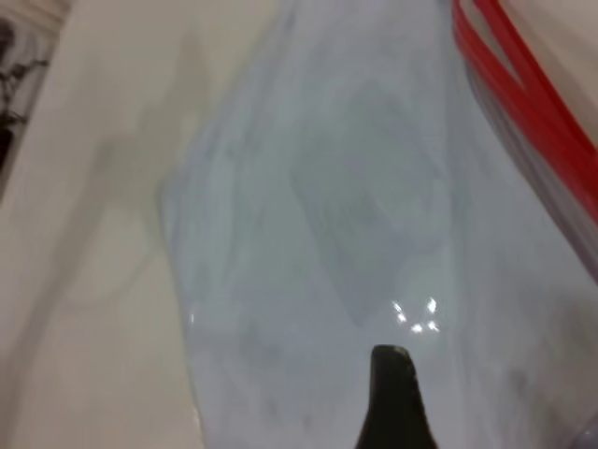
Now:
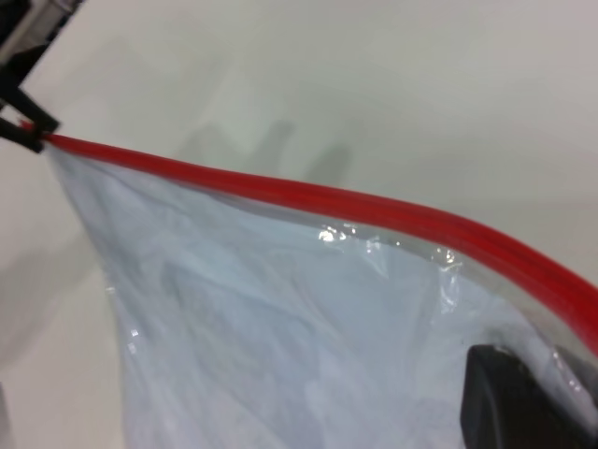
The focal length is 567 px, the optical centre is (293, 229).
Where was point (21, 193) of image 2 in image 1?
[23, 269]
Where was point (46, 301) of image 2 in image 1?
[56, 359]
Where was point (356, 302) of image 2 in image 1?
[347, 189]
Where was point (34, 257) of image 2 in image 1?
[40, 322]
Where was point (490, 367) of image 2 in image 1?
on the gripper
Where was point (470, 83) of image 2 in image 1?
out of view
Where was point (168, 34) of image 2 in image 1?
[119, 56]
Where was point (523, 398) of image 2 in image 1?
on the gripper
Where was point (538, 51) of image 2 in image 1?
out of view
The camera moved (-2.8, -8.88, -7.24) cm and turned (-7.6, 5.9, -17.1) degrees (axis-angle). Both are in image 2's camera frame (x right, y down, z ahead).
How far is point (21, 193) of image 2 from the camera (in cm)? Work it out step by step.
In image 1: (23, 269)
Lens distortion: small
Without the rotation = (23, 269) rotated by (7.6, -5.9, 17.1) degrees = (-43, 99)
Shift in y = 99 - 193 = -94 px
Pixels from centre = 99 - 229 = -130 px
Depth = (focal length * move down - pixels from centre * move ahead) / shift = (567 * (-8.88) - (-130) * (-7.24)) / (-94) = (-5034.96 - 941.2) / (-94) = -5976.16 / (-94) = 63.6 cm
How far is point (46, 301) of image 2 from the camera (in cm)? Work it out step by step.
In image 1: (56, 359)
Lens distortion: small
Without the rotation = (56, 359) rotated by (7.6, -5.9, 17.1) degrees = (-30, 201)
Shift in y = 201 - 301 = -100 px
Pixels from centre = 201 - 229 = -28 px
Depth = (focal length * move down - pixels from centre * move ahead) / shift = (567 * (-8.88) - (-28) * (-7.24)) / (-100) = (-5034.96 - 202.72) / (-100) = -5237.68 / (-100) = 52.4 cm
